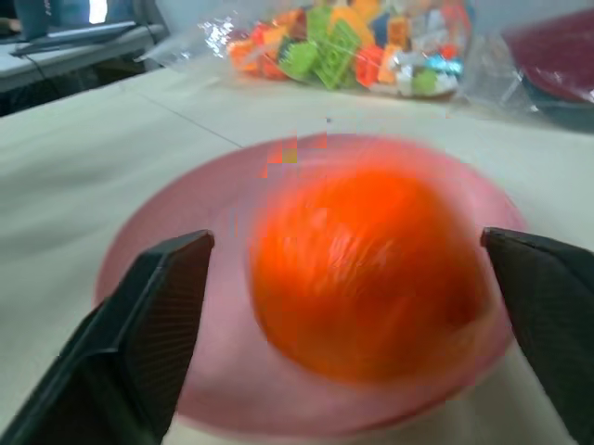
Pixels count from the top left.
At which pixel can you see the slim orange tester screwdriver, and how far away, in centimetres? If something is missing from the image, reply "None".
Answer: None
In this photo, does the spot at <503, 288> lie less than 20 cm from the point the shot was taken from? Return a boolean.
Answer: true
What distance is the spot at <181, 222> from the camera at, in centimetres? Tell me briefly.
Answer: About 21.3 cm.
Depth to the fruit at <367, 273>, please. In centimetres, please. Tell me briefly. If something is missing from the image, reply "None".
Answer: 8.8 cm, roughly.
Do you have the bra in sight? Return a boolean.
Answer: false
